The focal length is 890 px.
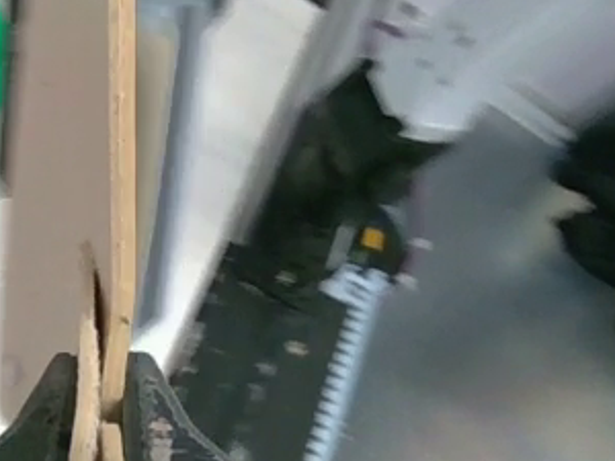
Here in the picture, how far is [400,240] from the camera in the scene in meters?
0.77

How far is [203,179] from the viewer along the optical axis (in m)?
0.69

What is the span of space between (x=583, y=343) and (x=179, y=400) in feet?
1.36

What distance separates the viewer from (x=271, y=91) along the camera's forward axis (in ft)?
2.57

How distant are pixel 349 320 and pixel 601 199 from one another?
1.048 ft

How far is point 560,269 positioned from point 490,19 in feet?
1.25

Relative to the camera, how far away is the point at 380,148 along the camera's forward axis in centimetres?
60.8

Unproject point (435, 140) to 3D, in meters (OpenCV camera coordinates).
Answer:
(0.079, -0.059, 0.614)

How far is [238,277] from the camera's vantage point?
26.10 inches

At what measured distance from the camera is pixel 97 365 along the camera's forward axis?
125mm

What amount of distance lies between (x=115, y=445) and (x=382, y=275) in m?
0.65

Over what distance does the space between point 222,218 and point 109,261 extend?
0.56m

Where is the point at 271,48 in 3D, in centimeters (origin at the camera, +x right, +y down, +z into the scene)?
(-3.6, -16.3, 80.9)

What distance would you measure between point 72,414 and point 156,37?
130 millimetres

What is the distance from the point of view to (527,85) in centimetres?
96.4

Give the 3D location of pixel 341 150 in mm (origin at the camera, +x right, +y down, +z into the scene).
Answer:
(19, -54, 629)

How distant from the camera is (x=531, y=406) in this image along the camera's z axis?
0.77m

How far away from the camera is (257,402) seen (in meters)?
0.62
